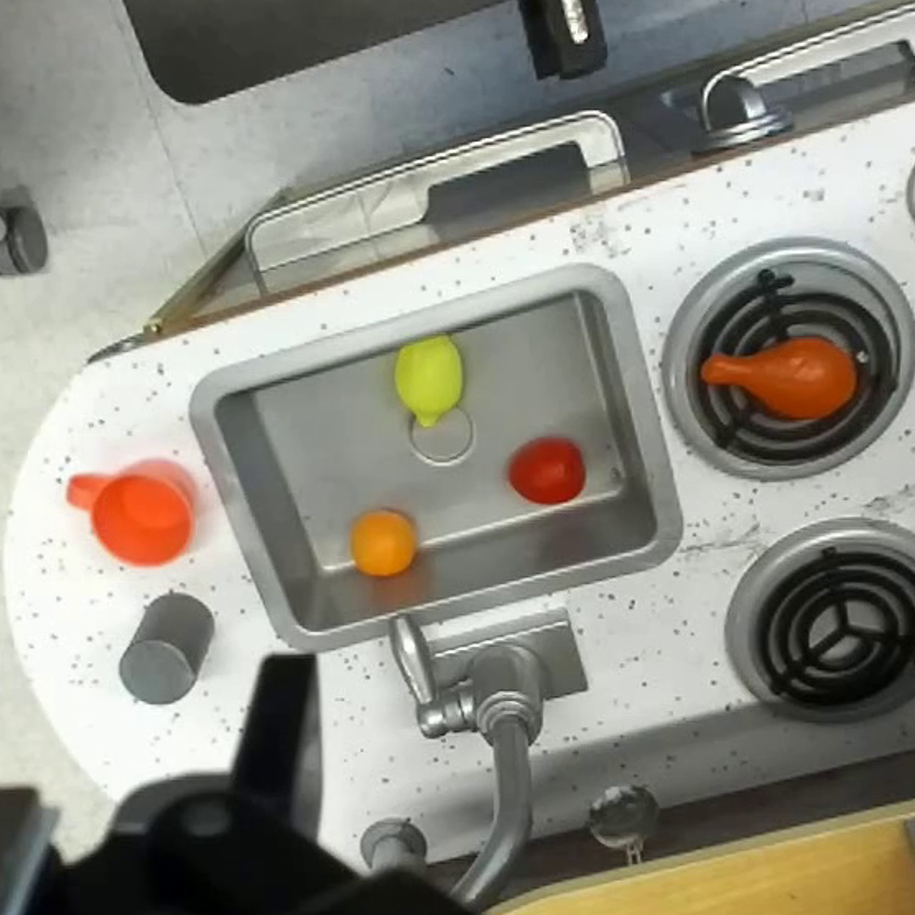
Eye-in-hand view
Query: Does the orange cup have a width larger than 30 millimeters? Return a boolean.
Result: True
